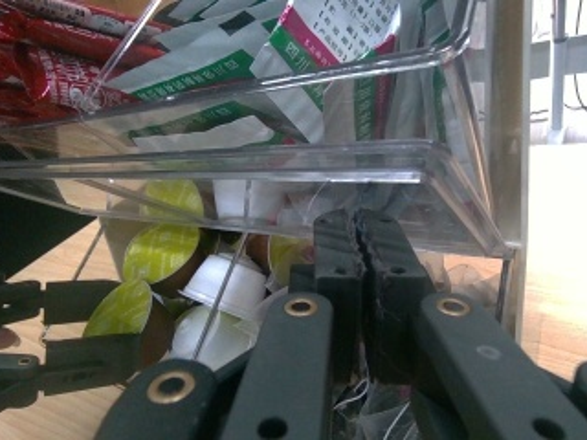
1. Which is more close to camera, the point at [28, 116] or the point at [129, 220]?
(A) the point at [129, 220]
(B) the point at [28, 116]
B
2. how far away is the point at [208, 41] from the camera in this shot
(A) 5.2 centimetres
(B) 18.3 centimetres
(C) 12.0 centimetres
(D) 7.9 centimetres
C
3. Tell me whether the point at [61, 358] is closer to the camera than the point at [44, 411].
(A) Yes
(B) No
A
